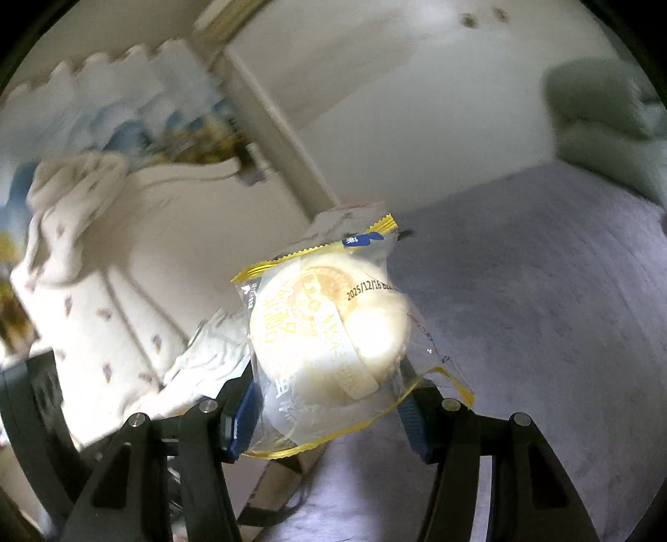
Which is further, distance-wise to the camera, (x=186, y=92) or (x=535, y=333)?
(x=186, y=92)

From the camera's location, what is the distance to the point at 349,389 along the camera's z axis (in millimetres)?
79

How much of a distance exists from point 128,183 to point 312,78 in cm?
91.7

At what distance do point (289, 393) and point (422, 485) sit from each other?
26.5 centimetres

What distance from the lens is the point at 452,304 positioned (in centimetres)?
45.4

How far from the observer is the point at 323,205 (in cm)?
129.3

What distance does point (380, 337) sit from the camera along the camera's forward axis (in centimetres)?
7.9

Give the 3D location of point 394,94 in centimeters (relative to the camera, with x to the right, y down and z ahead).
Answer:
(26.9, -83.1, 84.3)

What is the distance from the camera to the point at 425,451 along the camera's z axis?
6.3cm

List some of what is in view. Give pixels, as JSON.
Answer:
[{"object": "clear yellow-edged wrapper", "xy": [329, 329]}]

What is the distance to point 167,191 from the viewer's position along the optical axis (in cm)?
73.6

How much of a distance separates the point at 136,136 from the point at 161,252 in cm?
54.7

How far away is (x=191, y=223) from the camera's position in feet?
2.64

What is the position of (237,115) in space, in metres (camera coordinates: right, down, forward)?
(-0.493, -0.920, 1.069)

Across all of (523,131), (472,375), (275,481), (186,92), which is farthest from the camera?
(186,92)

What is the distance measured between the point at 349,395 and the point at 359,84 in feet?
4.02

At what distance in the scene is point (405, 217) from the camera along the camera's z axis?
3.561 feet

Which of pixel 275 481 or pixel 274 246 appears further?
pixel 274 246
